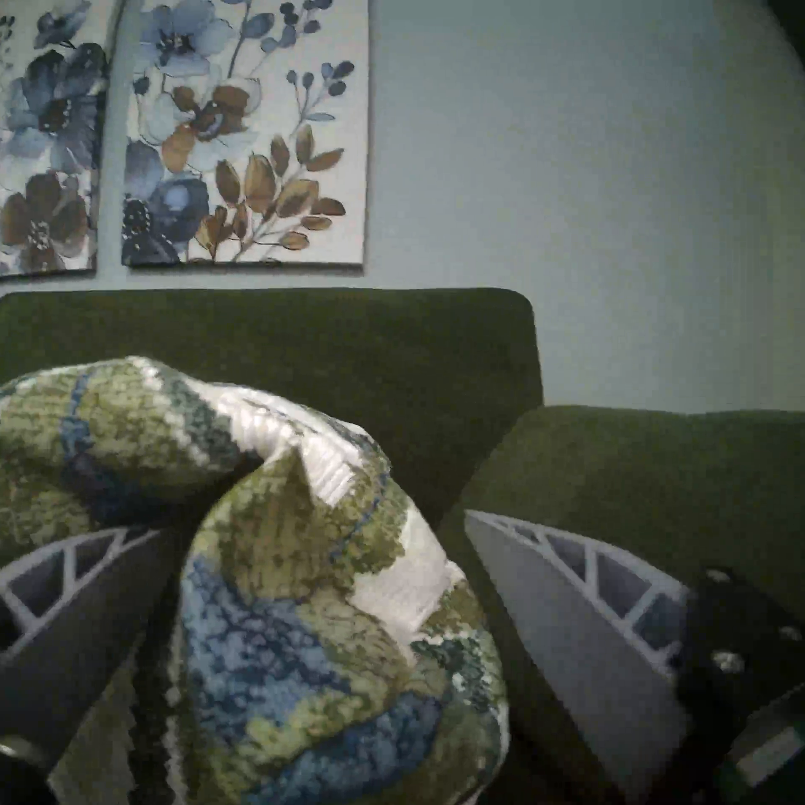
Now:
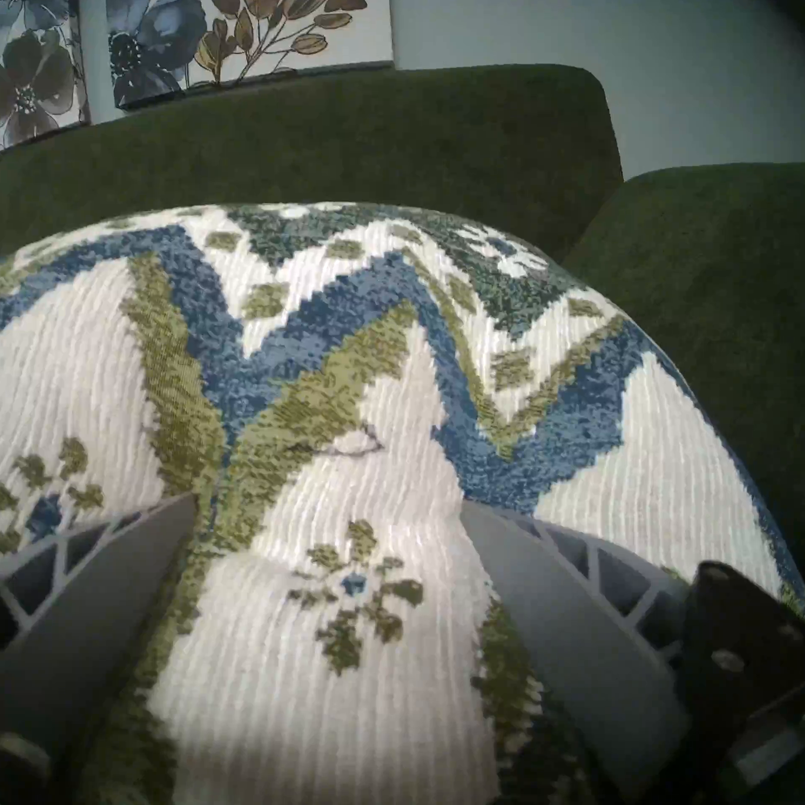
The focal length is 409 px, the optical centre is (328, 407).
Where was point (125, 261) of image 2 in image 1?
hidden
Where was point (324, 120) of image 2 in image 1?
[289, 330]
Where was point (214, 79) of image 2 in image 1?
[210, 258]
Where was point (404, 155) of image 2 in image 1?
[350, 368]
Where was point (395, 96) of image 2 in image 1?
[349, 315]
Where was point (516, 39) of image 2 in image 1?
[469, 249]
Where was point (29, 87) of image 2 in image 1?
[45, 224]
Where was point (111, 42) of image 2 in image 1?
[125, 205]
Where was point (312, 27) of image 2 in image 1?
[298, 226]
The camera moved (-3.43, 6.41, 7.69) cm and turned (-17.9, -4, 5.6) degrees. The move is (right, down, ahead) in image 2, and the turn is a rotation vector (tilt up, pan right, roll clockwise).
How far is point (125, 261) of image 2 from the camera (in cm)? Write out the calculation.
Match in image 1: hidden, so can't triangulate
Depth by eye ≈ 11.3 cm
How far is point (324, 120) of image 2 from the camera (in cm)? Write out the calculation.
Match in image 1: (289, 330)
Lens distortion: too large to triangulate
Depth by eye ≈ 49.5 cm
